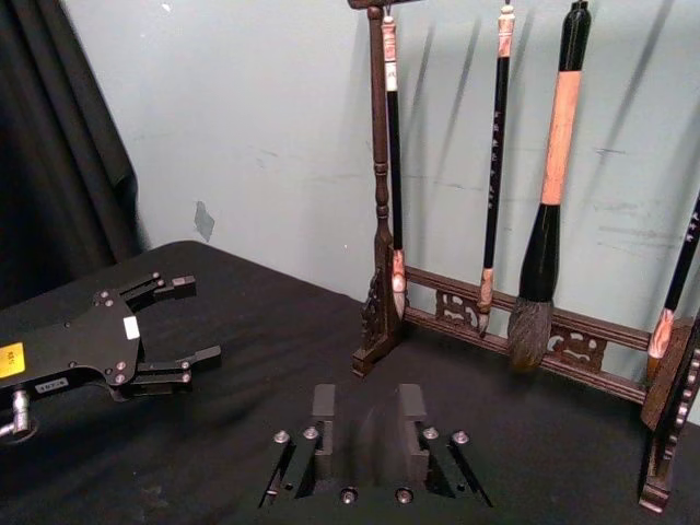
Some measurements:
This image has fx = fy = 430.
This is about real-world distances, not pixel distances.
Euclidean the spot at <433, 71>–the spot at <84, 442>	18.5 in.
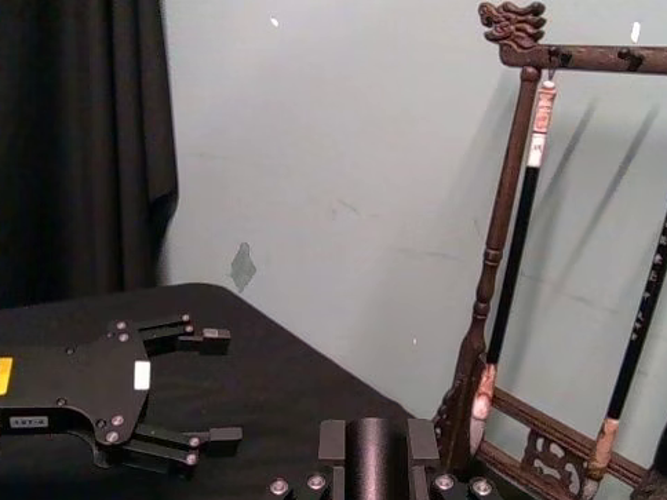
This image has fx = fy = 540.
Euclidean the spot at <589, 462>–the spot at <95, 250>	34.4 in.
